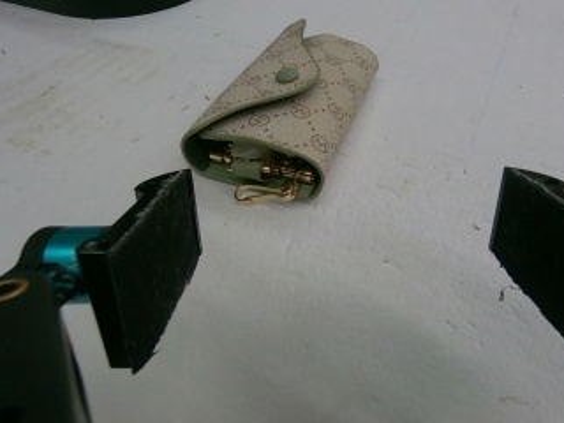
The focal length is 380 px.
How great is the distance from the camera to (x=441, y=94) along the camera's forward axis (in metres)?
0.211

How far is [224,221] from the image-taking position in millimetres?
159

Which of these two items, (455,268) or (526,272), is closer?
(526,272)

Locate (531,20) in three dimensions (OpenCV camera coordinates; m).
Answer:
(0.184, -0.142, 0.266)

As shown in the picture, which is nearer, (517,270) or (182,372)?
(517,270)

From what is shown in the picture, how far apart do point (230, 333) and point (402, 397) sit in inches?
2.25

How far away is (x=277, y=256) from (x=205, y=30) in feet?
0.665

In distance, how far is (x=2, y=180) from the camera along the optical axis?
0.604ft

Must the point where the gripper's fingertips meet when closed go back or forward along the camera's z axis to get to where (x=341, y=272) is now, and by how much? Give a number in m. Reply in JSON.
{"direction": "forward", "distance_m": 0.028}

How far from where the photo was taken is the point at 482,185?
0.163 m

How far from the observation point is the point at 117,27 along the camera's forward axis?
288 millimetres

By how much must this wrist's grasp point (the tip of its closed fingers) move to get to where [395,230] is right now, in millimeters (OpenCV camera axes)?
(27, 1, 39)

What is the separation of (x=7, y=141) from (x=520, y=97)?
273mm

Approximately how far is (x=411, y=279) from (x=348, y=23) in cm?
21.3

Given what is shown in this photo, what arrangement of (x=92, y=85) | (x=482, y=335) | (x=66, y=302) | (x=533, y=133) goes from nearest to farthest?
(x=66, y=302)
(x=482, y=335)
(x=533, y=133)
(x=92, y=85)

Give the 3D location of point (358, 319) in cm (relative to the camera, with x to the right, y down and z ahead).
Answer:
(2.6, 3.6, 12.6)

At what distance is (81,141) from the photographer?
0.654 feet

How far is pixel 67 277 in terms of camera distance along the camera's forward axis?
0.077m

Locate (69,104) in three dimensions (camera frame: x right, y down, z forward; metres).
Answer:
(-0.117, -0.059, 0.222)

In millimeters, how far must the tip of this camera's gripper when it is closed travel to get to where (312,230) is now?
42

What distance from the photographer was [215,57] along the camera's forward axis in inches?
9.86

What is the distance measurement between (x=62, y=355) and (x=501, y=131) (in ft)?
0.666

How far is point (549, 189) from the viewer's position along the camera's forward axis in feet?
0.267

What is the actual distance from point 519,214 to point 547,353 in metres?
0.056

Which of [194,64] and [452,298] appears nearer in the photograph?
[452,298]

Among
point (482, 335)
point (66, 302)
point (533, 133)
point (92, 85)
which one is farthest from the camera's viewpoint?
point (92, 85)

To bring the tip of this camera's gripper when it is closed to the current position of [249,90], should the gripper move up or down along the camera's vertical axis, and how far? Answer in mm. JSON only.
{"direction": "up", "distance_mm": 59}
